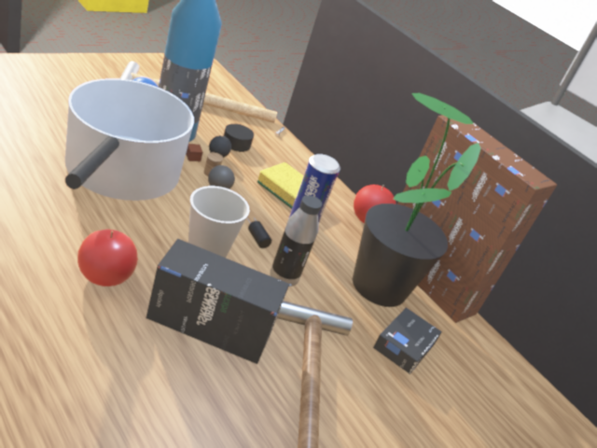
<question>Along the optical axis, what's the offset from the hammer @ (312, 363) to the pot @ (128, 158) in inches?</question>
<answer>About 5.9 inches</answer>
<question>How much farther away does the cylinder @ (212, 162) sit than the spot at pixel (321, 443) in inches?</question>
<answer>About 14.7 inches</answer>
<question>please estimate depth for the block @ (194, 152)
Report lengths in inches.</question>
<answer>About 47.9 inches</answer>
